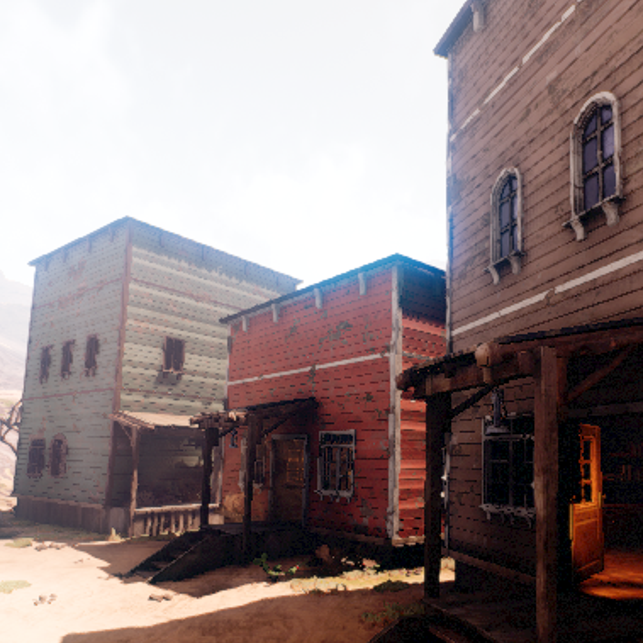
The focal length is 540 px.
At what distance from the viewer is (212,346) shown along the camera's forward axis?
76.1 ft

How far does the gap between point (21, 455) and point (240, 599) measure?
1921cm

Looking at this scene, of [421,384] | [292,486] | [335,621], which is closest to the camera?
[421,384]

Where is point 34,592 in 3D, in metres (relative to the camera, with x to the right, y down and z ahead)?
(-5.34, 5.23, 10.73)

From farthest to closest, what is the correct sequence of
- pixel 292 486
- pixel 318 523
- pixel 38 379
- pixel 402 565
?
pixel 38 379
pixel 292 486
pixel 318 523
pixel 402 565

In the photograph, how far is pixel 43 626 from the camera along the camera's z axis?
28.2ft

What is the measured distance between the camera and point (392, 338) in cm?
1193

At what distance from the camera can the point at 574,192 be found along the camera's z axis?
7199mm

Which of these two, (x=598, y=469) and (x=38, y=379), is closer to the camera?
(x=598, y=469)

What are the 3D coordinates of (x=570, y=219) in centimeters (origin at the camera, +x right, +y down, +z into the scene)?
(333, -133, 698)

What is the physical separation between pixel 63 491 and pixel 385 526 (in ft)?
50.1

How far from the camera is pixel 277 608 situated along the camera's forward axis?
27.5ft

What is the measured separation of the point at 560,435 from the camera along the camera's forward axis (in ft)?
22.0

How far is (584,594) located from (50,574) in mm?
11340

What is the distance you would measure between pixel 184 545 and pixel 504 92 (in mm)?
11736

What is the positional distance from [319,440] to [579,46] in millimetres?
9670

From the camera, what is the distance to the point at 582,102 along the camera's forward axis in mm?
7373

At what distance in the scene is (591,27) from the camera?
292 inches

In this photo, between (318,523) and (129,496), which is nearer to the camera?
(318,523)

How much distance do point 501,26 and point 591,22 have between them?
265cm

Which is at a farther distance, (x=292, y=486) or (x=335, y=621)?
(x=292, y=486)

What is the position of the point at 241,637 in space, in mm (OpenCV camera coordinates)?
(-1098, 4479, 7428)

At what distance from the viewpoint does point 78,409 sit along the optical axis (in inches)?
861
